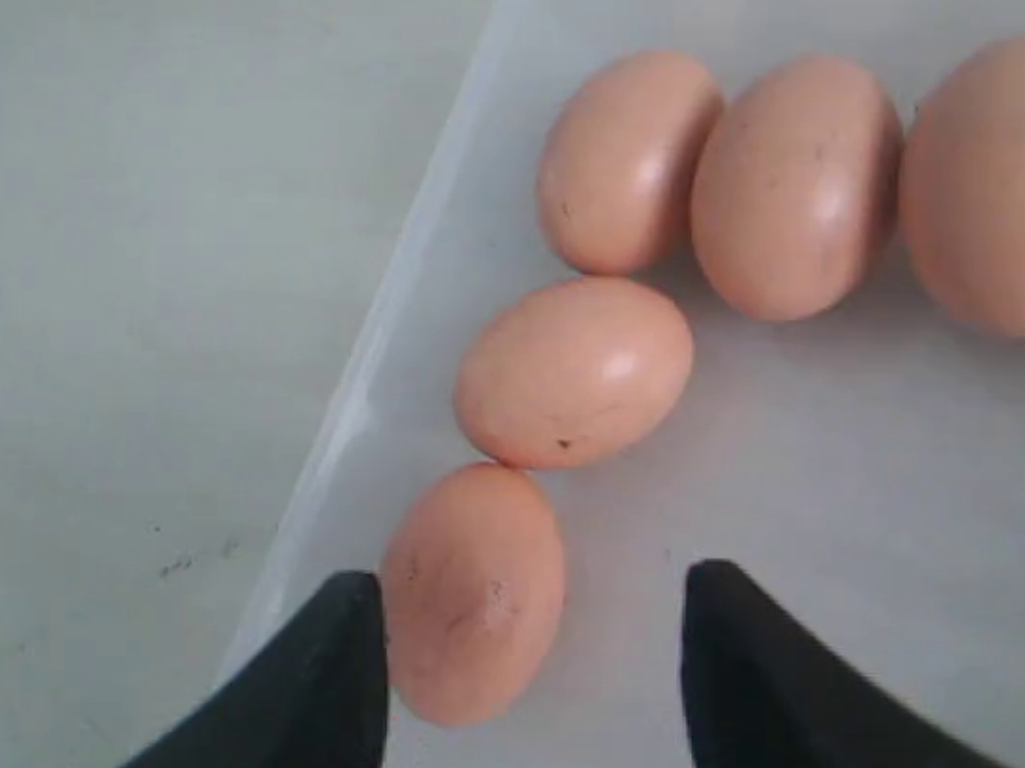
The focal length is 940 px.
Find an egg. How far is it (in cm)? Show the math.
Location: (618, 164)
Edge pixels: (592, 271), (654, 52)
Size in pixels = √((654 − 592)² + (271 − 52)²) = 228 px
True size ≈ 5.1 cm
Depth = focal length × true size / size in pixels = 940 × 5.1 / 228 = 21.0 cm
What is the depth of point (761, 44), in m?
0.251
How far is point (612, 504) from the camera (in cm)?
22.9
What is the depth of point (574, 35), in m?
0.290
